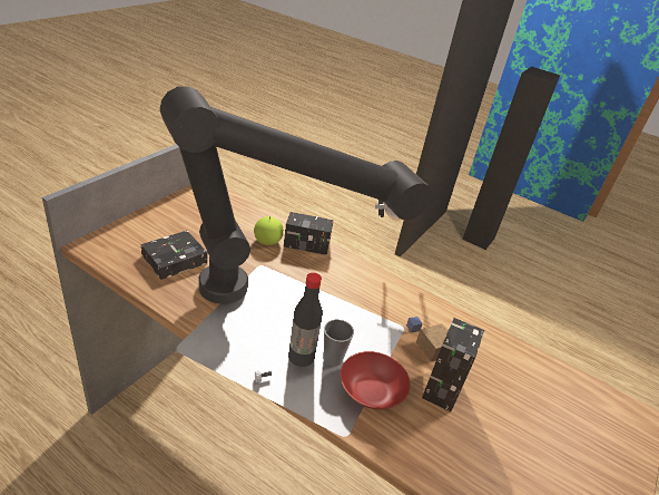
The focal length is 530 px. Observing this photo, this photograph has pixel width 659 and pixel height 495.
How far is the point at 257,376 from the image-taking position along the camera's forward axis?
1095 millimetres

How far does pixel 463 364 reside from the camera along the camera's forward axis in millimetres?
1036

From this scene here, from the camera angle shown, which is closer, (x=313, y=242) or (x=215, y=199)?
(x=215, y=199)

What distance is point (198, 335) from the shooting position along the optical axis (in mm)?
1188

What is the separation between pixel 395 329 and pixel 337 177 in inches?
16.66

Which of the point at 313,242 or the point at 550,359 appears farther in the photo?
the point at 313,242

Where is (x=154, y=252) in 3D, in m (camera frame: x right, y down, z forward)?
(-0.443, 0.013, 1.334)

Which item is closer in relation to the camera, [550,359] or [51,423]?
[550,359]

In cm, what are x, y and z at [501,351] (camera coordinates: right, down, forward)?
(41.3, 25.0, 128.0)

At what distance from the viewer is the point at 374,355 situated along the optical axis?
1166mm

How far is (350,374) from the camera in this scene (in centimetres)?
113.9

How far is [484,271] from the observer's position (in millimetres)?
2714

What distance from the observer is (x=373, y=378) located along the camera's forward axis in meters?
1.155

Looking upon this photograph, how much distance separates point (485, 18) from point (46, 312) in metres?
2.150

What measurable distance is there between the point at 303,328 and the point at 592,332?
1.875 meters

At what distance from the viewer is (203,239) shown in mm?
1223

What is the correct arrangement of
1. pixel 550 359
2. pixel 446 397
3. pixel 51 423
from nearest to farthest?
pixel 446 397 < pixel 550 359 < pixel 51 423

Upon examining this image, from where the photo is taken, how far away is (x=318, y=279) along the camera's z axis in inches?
41.00

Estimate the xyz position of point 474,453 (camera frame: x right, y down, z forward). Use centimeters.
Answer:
(28.5, 40.3, 104.8)

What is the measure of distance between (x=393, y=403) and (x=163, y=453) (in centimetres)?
96.1

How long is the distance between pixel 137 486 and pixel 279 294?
805mm

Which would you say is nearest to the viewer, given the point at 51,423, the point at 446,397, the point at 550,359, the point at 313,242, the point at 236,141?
the point at 236,141

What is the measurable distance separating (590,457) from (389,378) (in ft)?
1.402
